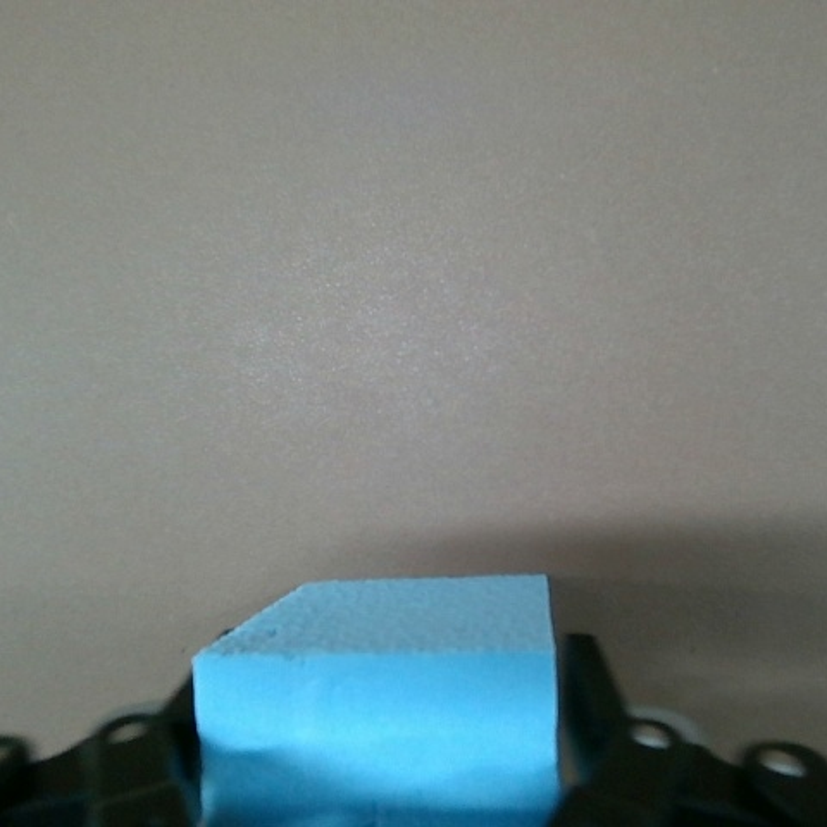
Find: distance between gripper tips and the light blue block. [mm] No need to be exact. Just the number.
65
